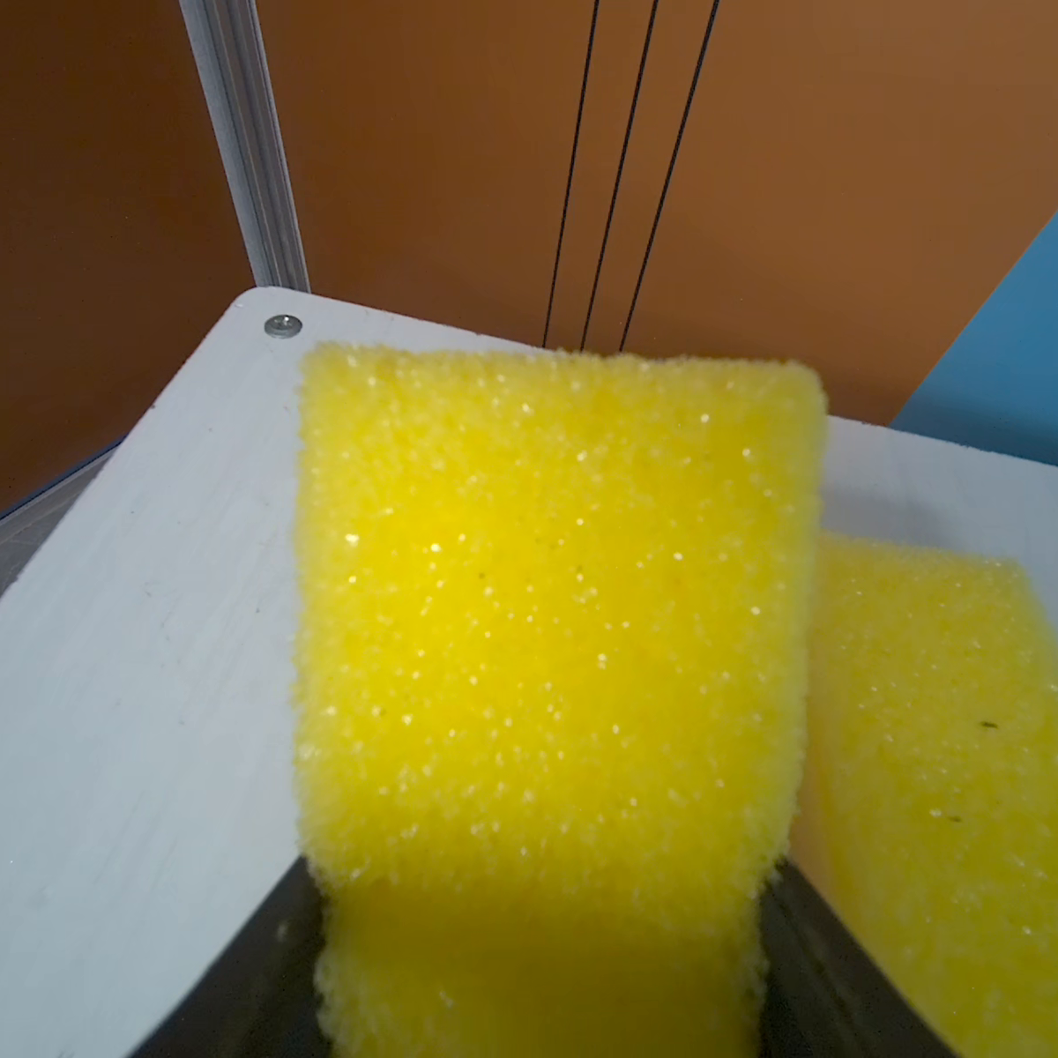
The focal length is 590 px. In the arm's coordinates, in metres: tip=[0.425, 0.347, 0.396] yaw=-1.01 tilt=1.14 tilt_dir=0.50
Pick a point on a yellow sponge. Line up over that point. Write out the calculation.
Yellow sponge: at (551, 623)
Going straight down, the gripper lands at: (538, 890)
Offset right in the picture: about -0.007 m (as if seen from straight overhead; perspective puts the point's pixel right of the landing spot)
Offset up in the picture: about 0.013 m
Picture right, in the arm's axes = (cos(yaw), sin(yaw)) = (cos(-1.01), sin(-1.01)) = (0.532, -0.847)
Picture up, in the arm's axes = (-sin(yaw), cos(yaw)) = (0.847, 0.532)
Move = offset right * picture right + offset up * picture up = -0.007 * (0.532, -0.847) + 0.013 * (0.847, 0.532) = (0.007, 0.013) m
Goal = tip + move = (0.425, 0.347) + (0.007, 0.013) = (0.432, 0.360) m
Length of the move = sqrt(0.007^2 + 0.013^2) = 0.015 m
Lined up before moving (within 0.02 m)? 0.015 < 0.02, so yes
